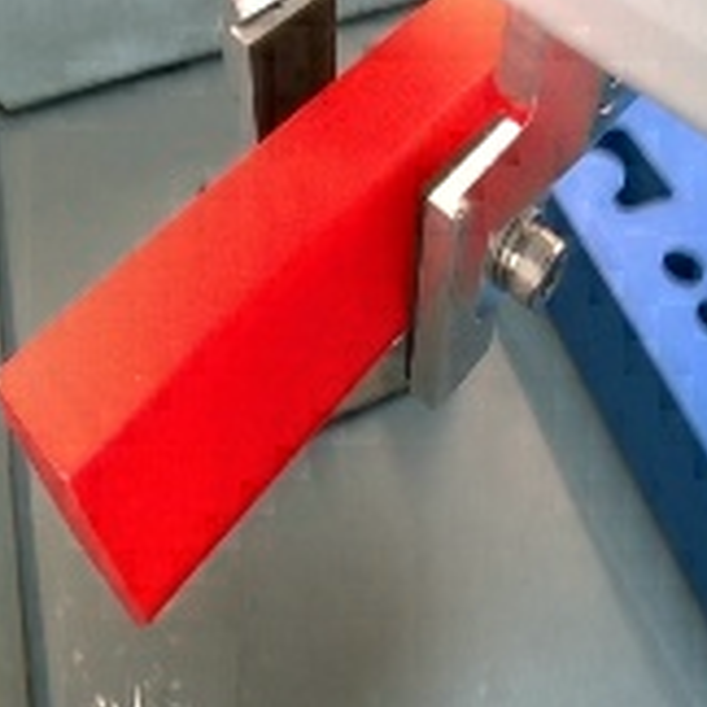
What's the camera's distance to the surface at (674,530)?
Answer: 29.6 cm
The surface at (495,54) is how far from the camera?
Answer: 14.5 cm
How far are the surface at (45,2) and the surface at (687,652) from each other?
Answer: 49.1 cm
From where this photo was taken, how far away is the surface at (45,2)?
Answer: 47.8 cm
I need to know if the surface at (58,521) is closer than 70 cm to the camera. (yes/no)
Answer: yes
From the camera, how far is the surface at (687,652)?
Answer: 27.7 cm
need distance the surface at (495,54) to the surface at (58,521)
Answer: 25.6 cm
